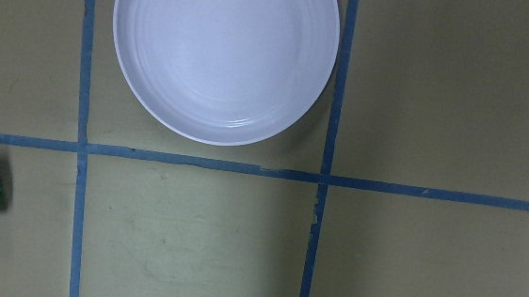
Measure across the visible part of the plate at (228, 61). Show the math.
True span: about 19.3 cm
Edge pixels: (120, 63), (333, 63)
Span in pixels = 333 - 120 = 213 px
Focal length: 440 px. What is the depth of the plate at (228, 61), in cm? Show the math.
Depth = focal length * true span / span in pixels = 440 * 19.3 / 213 = 39.9 cm
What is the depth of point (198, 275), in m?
0.460
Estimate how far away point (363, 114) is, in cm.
42.5
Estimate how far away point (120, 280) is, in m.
0.461
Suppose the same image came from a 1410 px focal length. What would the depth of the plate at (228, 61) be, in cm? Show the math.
Depth = focal length * true span / span in pixels = 1410 * 19.3 / 213 = 127.8 cm
